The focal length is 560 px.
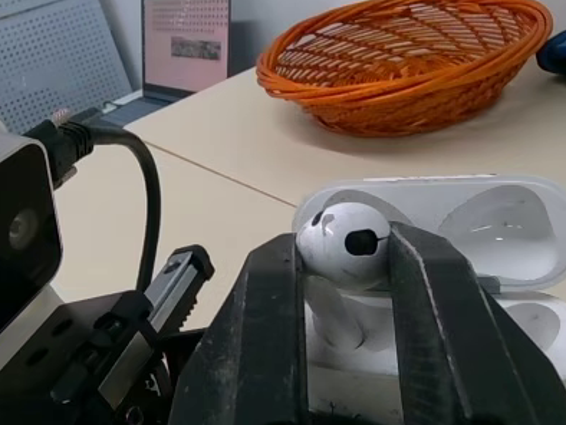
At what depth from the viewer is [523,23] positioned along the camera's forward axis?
0.530 m

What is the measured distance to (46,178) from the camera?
5.56 inches

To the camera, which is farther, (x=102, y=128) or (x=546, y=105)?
(x=546, y=105)

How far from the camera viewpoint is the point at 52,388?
0.433 ft

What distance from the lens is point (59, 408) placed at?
0.424ft

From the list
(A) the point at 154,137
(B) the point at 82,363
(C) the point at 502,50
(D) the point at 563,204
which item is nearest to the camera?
(D) the point at 563,204

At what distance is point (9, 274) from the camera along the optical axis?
0.134 metres

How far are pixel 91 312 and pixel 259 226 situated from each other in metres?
0.278

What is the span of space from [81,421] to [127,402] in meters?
0.015

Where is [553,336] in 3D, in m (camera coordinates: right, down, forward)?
(0.049, 0.022, 0.101)

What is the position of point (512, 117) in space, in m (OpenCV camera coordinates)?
(0.207, -0.086, 0.498)

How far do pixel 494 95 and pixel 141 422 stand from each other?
46.1 centimetres

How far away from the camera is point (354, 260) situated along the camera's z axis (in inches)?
3.63

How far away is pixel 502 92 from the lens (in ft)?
1.780

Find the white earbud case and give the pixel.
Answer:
[543, 343]

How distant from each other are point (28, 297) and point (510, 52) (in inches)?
16.92

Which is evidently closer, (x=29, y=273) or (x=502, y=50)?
(x=29, y=273)

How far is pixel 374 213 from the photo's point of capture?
0.095 metres
